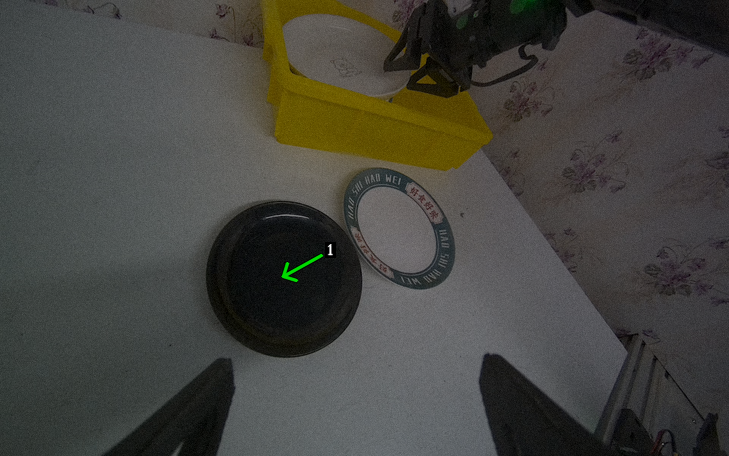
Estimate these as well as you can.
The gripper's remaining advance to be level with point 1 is 6 inches.
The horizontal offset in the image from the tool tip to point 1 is 3 inches to the left.
